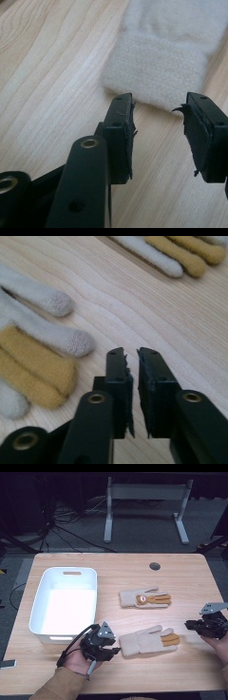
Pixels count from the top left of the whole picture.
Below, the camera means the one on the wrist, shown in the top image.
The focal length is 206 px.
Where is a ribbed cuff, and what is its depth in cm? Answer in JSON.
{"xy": [157, 71], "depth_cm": 14.9}
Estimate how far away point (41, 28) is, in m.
0.18
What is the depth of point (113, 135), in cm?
7.4
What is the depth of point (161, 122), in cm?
15.6
